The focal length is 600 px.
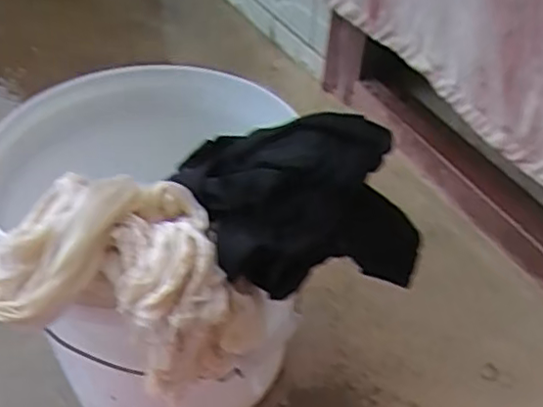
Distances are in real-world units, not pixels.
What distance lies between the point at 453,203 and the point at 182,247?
610 millimetres

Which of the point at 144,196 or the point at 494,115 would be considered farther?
the point at 494,115

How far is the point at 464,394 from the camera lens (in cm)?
61.5

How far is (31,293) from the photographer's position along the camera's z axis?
0.338 meters

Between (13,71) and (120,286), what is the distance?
104.4 cm

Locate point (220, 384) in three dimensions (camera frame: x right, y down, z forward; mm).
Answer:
(-42, 148, 498)

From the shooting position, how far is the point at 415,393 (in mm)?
602

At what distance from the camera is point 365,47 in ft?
3.092

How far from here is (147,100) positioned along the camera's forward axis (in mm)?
619

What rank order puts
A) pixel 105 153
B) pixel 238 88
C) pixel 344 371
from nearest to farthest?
pixel 238 88, pixel 344 371, pixel 105 153

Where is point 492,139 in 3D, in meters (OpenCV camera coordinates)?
(0.281, -0.082, 0.751)

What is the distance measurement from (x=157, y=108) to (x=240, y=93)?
95mm

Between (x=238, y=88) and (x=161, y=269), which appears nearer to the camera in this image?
(x=161, y=269)

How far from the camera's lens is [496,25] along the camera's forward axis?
0.680 meters

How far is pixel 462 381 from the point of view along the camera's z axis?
2.069 ft

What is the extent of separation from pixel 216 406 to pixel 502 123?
0.477 m

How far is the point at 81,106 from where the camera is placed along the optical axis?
2.040 ft

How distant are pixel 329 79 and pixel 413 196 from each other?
27.2 centimetres

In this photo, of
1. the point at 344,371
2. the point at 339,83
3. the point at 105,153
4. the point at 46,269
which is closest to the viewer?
the point at 46,269

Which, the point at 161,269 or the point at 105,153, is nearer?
the point at 161,269

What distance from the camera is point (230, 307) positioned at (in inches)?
14.26

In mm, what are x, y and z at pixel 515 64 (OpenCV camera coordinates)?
(280, -160, 677)

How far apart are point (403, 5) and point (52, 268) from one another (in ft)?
2.115
